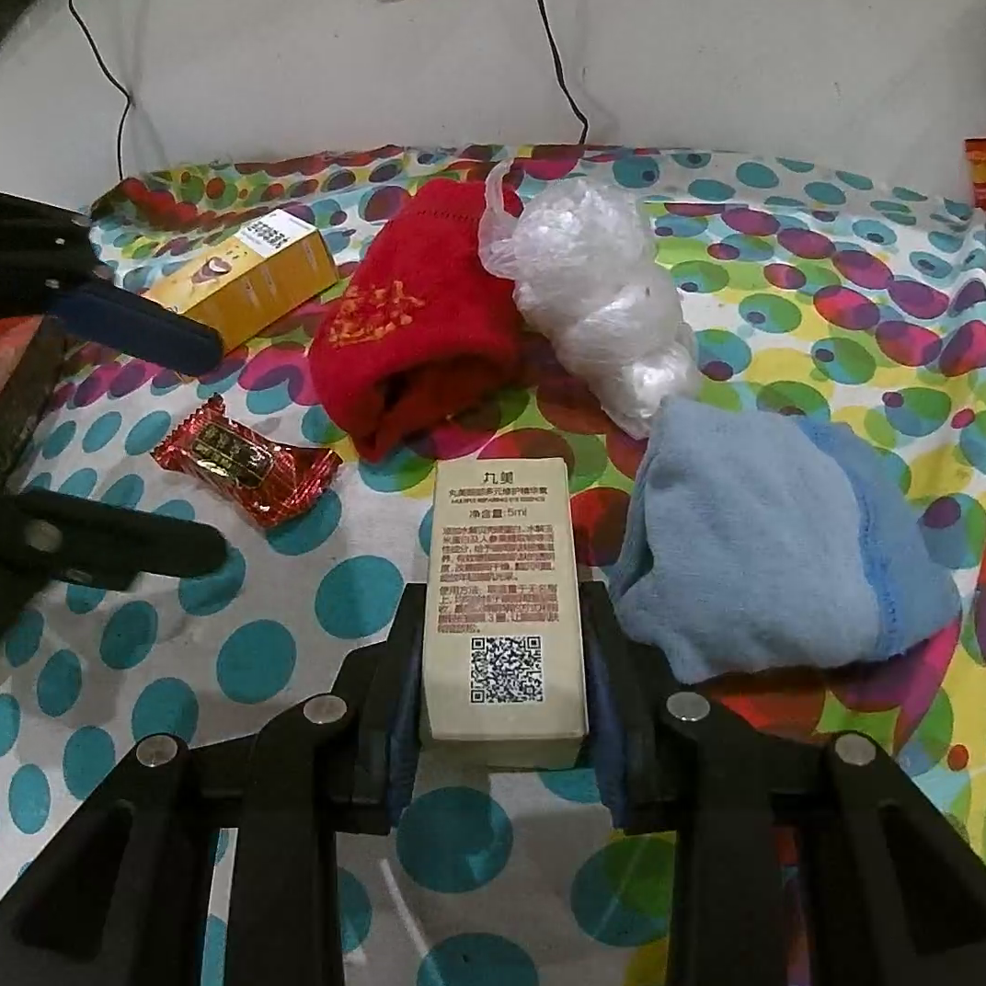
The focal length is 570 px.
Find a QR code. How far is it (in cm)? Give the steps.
Pixel: (508, 671)
Endpoints: (470, 670), (542, 668)
Size in the image = sqrt((542 - 470)^2 + (670 - 668)^2) = 72 px
Physical size ≈ 1.2 cm
Distance from the camera = focal length * physical size / size in the image = 570 * 1.2 / 72 = 9.5 cm
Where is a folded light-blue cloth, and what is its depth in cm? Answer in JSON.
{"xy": [772, 542], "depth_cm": 9.0}
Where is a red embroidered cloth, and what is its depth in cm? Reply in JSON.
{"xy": [413, 330], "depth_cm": 14.5}
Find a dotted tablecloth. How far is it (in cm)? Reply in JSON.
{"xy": [284, 643], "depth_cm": 13.4}
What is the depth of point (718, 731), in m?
0.071
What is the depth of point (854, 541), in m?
0.092
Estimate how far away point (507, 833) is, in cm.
9.8
